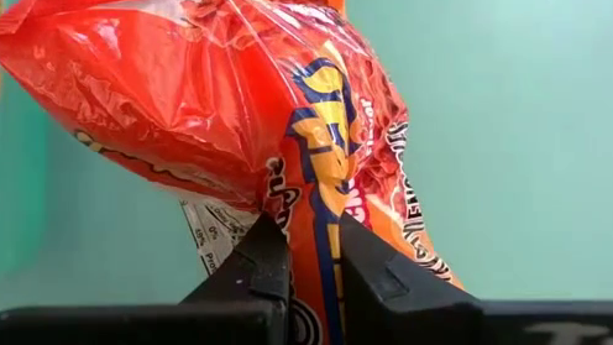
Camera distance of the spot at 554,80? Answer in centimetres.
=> Maybe 27.7 centimetres.
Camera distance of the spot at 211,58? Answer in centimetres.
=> Maybe 9.6 centimetres.
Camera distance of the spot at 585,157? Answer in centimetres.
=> Maybe 26.8 centimetres.
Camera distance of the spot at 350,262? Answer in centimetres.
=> Maybe 7.6 centimetres.
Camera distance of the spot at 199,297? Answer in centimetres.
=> Maybe 6.1 centimetres.
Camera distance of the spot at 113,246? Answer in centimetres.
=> Maybe 18.2 centimetres.
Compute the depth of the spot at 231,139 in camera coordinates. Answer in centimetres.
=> Roughly 9.1 centimetres from the viewpoint.
